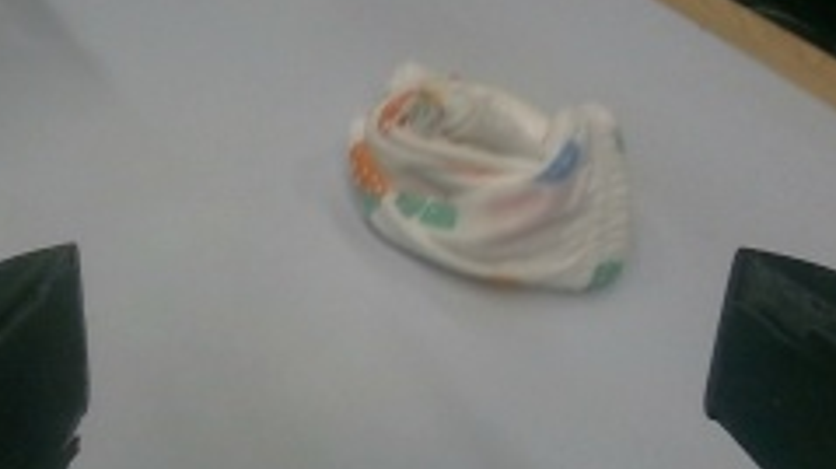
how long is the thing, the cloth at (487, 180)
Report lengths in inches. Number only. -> 4.0
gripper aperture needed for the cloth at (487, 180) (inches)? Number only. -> 2.7
